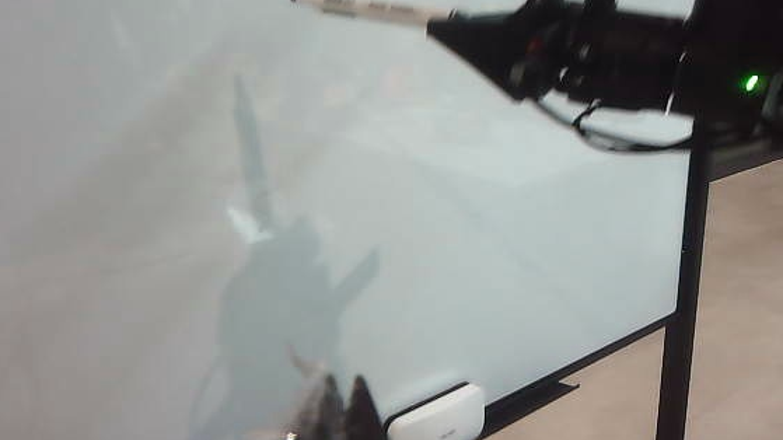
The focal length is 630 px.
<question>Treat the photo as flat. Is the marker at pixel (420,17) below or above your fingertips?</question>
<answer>above</answer>
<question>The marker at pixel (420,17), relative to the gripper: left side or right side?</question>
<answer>right</answer>
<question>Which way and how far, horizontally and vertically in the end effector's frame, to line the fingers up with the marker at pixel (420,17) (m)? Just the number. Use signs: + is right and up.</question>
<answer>(0.018, -0.055)</answer>
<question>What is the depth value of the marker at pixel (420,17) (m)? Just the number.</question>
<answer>0.433</answer>
